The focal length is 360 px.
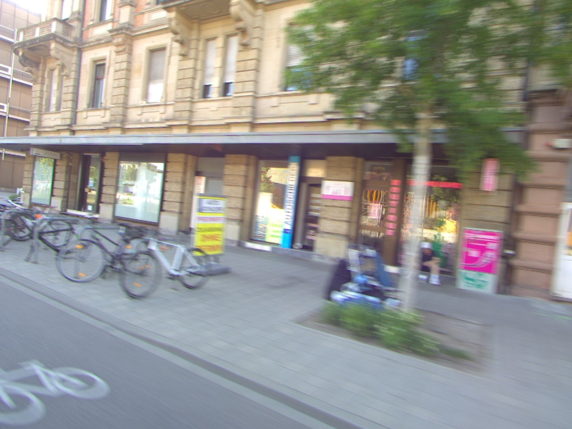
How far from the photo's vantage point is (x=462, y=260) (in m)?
8.54

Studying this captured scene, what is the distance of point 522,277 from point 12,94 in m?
52.8

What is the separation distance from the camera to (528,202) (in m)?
8.27

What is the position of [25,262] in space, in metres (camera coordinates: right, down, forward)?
(-5.05, 0.90, 7.01)

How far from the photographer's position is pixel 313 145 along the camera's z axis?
9.56m

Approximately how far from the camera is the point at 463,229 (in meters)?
9.11

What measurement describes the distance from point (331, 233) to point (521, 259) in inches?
190

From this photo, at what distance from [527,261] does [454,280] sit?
1.63 m

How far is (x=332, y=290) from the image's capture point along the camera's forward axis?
20.1ft

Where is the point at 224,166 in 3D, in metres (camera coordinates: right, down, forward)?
(-2.33, -1.76, 13.68)

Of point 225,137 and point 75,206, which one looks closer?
point 225,137

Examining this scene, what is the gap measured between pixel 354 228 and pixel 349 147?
2438 millimetres

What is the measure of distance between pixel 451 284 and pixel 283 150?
5821mm

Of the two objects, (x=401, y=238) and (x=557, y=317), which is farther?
(x=401, y=238)

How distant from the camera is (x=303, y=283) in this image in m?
7.36

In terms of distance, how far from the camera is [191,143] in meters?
11.5

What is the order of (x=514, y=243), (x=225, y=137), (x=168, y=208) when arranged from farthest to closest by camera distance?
1. (x=168, y=208)
2. (x=225, y=137)
3. (x=514, y=243)

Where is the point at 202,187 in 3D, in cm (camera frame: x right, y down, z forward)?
(-327, -103, 1425)

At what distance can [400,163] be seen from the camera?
9960mm

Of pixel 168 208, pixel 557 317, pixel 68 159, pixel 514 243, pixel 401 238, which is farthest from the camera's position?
pixel 68 159

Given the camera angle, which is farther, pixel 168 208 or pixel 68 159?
pixel 68 159

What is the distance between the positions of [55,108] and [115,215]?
7.91 m

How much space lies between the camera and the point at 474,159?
5669 millimetres
